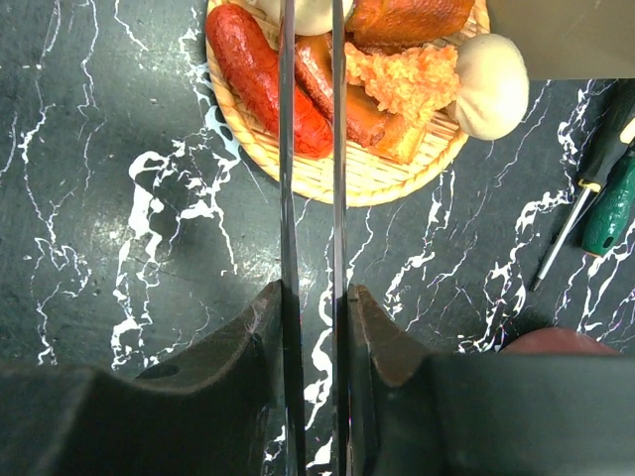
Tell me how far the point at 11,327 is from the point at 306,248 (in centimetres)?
17.8

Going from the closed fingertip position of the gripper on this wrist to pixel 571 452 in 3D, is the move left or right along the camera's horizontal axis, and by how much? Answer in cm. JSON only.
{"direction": "right", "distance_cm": 1.8}

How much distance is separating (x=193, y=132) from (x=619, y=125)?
32.2 cm

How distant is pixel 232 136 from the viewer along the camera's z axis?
10.30 inches

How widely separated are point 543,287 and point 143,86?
35.1 centimetres

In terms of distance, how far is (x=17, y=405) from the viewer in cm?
3.2

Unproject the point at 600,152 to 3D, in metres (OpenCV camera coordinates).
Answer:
(0.232, -0.070, 0.340)

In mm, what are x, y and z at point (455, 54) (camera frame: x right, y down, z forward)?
(70, -93, 214)

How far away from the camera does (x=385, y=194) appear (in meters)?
0.275

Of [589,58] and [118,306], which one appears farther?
[118,306]

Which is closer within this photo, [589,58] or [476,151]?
[589,58]

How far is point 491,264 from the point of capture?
0.350 m

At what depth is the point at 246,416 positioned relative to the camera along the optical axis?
0.081m

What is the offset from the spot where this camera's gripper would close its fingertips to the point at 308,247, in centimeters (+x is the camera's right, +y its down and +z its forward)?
(-0.6, -1.3, 14.6)

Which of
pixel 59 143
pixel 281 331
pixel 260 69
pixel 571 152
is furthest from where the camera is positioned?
pixel 571 152

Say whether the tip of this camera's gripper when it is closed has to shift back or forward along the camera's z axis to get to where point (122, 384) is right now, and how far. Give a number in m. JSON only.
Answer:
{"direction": "back", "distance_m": 0.108}

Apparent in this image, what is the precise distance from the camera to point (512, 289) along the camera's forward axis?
0.364 meters

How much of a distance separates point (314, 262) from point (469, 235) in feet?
0.424

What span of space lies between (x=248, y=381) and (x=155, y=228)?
201 millimetres

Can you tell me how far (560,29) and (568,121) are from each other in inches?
4.99

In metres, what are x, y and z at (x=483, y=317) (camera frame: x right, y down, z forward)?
(0.143, 0.069, 0.362)

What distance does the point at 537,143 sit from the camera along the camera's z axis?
13.11 inches

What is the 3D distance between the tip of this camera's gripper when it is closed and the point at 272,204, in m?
0.140

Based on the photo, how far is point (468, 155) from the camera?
1.038 ft

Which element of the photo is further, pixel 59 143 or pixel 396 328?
pixel 59 143

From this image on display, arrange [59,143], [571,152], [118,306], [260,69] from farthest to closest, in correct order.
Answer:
[571,152], [118,306], [59,143], [260,69]

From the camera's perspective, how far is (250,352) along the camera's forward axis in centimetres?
8.8
